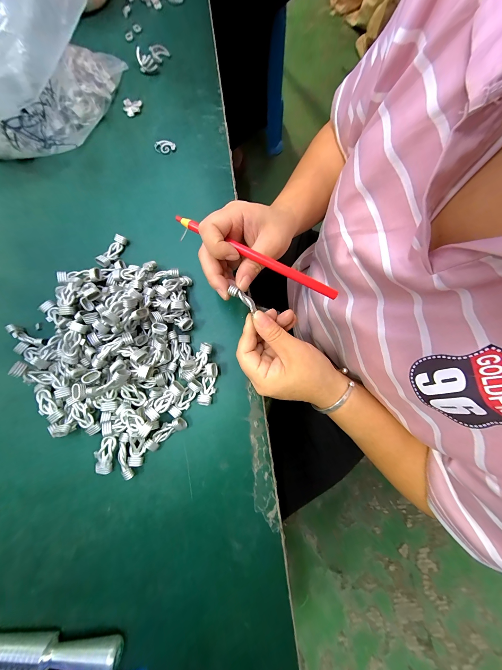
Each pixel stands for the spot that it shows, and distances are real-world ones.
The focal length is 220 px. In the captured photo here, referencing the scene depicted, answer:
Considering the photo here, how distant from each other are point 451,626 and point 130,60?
1984mm

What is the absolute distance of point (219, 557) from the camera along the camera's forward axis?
230 mm

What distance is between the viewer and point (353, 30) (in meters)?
1.151

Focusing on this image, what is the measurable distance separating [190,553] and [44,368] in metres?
0.244

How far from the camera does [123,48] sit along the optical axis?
0.331 metres

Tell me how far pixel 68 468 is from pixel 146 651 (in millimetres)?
184

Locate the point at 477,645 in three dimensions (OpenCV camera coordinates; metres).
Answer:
(0.952, 1.300, 0.944)

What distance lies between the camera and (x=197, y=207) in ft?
1.005

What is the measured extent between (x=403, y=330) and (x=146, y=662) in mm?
381

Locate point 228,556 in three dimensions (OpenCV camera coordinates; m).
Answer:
(-0.023, 0.227, 0.231)

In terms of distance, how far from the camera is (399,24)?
155 millimetres

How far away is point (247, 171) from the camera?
1.093 metres

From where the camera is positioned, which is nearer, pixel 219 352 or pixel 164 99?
pixel 219 352

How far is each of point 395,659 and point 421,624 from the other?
0.168m

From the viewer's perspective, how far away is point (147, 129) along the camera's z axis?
0.313 m

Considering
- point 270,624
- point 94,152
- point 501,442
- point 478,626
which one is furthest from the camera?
point 478,626

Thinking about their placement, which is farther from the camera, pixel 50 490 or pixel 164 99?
pixel 164 99

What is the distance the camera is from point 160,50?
328 mm

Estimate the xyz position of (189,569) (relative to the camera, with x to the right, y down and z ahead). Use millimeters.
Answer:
(-62, 235, 226)

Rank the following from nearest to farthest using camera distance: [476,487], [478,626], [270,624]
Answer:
[476,487], [270,624], [478,626]

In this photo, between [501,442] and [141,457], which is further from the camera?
[141,457]

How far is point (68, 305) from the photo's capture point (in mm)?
237

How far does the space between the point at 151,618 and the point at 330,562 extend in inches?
39.86
